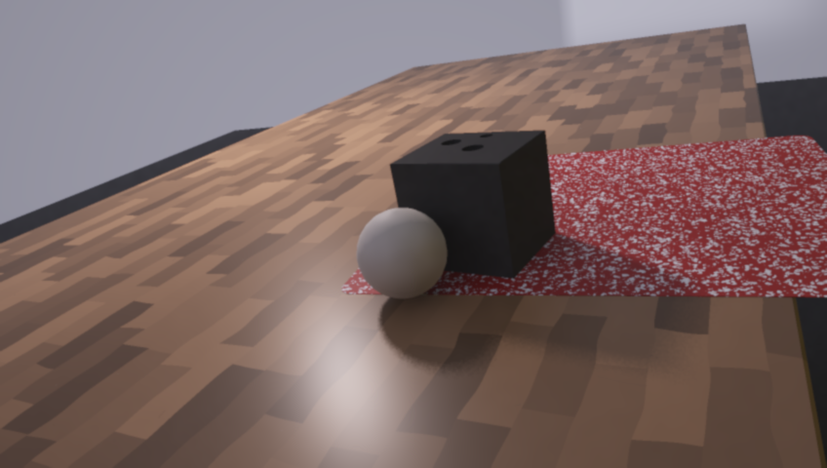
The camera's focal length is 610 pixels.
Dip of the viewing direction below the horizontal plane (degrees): 21
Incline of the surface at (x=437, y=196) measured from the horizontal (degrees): 90
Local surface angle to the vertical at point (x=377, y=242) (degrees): 39
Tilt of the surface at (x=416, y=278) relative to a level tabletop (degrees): 76
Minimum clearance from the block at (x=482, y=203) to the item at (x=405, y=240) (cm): 0.5
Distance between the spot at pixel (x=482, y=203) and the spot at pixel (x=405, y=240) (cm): 5.6
